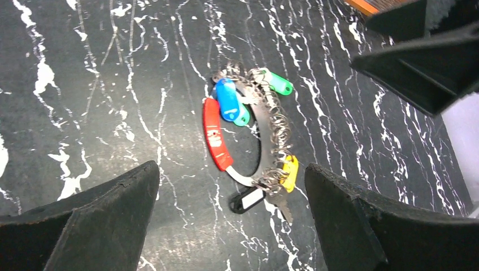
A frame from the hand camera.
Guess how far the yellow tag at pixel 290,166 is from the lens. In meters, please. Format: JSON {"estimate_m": 0.308}
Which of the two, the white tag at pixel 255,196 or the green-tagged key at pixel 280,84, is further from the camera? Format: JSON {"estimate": "green-tagged key"}
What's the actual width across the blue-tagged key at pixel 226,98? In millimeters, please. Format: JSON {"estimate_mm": 21}
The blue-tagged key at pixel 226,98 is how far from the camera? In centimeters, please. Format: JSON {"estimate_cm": 27.1}
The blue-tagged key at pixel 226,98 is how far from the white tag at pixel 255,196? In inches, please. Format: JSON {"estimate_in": 4.5}
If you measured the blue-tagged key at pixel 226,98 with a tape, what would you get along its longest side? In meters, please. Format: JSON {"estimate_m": 0.048}
